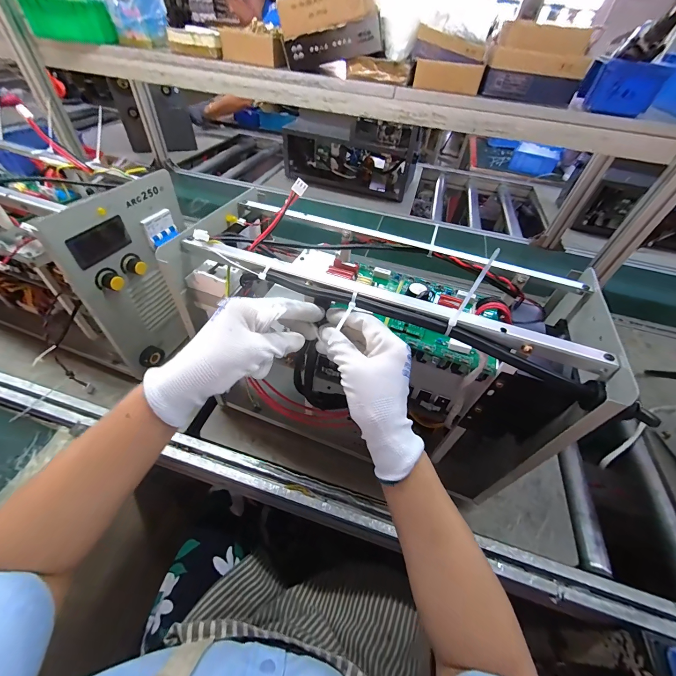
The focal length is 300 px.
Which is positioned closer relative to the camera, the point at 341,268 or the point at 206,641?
the point at 206,641

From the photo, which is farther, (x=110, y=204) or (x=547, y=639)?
(x=547, y=639)

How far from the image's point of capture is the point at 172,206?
1.583ft

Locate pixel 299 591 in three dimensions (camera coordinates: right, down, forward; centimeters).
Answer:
(-7.3, 47.6, 56.7)

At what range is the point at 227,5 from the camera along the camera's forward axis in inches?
52.76

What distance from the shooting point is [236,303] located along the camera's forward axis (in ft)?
0.873

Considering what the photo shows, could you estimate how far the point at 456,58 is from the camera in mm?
595

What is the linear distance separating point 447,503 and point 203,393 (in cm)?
23.4

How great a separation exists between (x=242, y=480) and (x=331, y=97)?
0.787 meters

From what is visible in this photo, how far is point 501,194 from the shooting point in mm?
1483

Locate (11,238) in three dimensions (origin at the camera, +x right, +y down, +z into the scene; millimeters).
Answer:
(-462, -140, 427)

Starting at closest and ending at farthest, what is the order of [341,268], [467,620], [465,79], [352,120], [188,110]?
[467,620]
[341,268]
[465,79]
[352,120]
[188,110]

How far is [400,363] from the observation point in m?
0.271

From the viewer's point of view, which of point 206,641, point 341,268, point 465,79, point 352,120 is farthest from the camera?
point 352,120

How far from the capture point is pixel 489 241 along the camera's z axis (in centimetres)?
106.6

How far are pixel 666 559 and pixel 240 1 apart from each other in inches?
88.84

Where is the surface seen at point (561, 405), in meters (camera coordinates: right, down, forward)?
(0.236, 0.072, 0.319)

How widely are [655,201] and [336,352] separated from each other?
76.7cm

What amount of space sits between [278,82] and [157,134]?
0.808 m

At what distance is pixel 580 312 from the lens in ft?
1.125

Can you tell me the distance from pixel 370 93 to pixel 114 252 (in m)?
0.598

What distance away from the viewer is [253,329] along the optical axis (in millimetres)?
272

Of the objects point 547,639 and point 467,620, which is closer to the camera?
point 467,620
